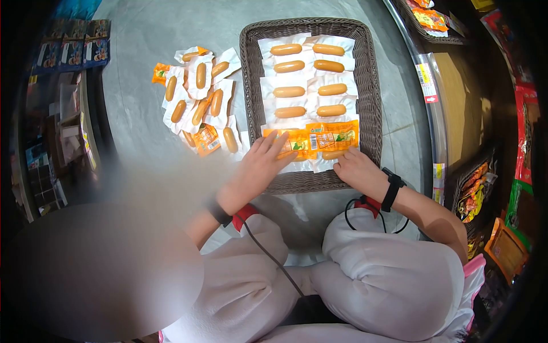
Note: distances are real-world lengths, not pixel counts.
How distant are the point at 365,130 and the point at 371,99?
7.7cm

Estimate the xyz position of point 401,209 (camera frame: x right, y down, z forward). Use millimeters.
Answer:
(235, 88, 262)

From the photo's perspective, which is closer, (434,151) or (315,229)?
(434,151)

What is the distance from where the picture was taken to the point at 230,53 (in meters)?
0.378

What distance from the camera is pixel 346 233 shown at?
334 millimetres

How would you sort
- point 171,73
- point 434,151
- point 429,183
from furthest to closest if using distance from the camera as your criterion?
point 429,183 > point 171,73 > point 434,151

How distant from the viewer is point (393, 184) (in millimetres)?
275

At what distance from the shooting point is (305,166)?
42.9 cm

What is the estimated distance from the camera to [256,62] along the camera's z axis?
0.348m

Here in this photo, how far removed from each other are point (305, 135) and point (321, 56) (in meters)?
0.195

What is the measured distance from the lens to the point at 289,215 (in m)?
0.500

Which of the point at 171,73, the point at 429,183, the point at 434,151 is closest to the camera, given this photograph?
the point at 434,151

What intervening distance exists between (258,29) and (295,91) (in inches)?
6.67

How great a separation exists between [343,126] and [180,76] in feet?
1.418

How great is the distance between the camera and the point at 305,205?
48.8 cm

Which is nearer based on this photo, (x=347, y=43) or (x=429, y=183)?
(x=347, y=43)

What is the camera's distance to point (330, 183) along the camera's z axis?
1.283 feet

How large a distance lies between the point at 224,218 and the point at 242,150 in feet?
0.675

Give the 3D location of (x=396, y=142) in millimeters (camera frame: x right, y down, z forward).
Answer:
(340, -57, 413)

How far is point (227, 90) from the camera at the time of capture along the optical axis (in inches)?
15.70

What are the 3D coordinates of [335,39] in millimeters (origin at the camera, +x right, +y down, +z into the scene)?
(139, -289, 324)

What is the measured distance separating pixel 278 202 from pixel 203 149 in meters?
0.253

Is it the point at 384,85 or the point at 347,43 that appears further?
the point at 384,85
